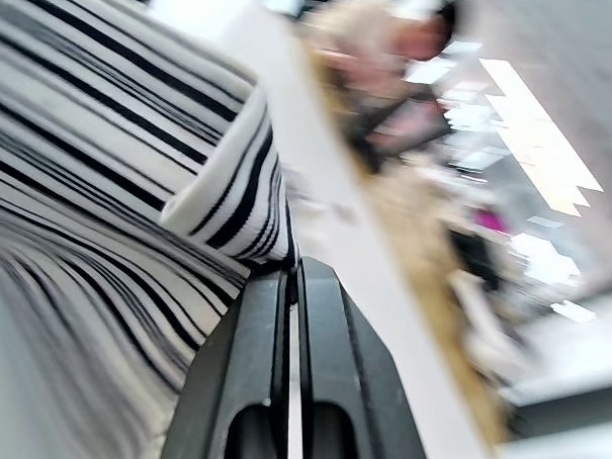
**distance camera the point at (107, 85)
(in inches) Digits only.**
3.1

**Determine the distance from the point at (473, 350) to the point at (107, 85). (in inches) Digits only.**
27.4

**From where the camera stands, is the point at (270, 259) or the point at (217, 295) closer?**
point at (270, 259)

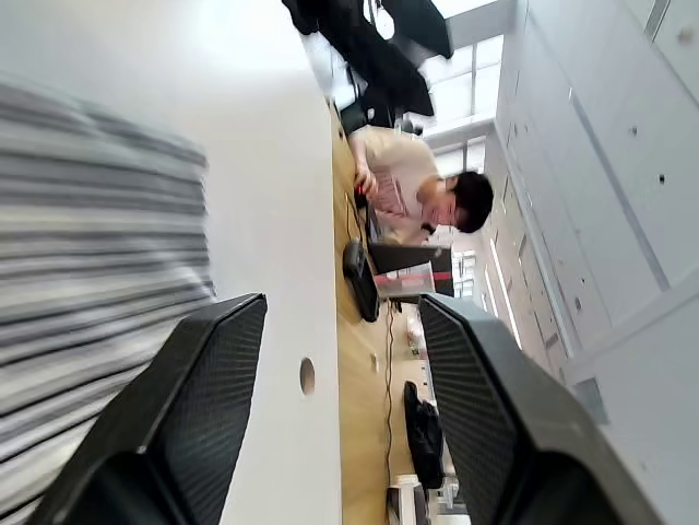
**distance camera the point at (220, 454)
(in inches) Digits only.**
2.9

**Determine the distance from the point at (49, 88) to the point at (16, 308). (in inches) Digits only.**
4.8

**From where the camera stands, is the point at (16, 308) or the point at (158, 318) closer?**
point at (16, 308)

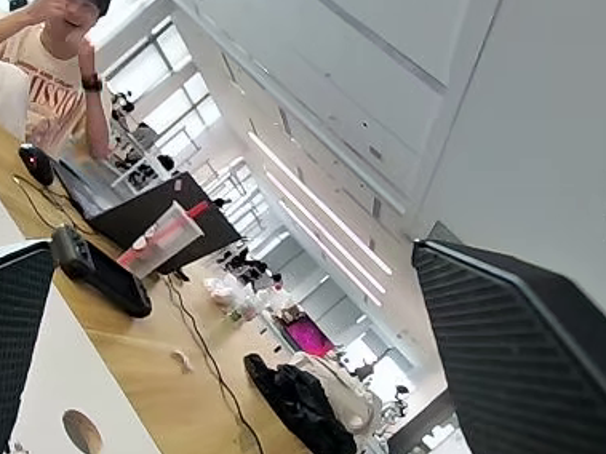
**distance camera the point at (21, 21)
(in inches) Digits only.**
43.0

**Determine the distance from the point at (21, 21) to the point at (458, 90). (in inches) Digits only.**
93.8

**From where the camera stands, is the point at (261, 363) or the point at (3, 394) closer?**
point at (3, 394)

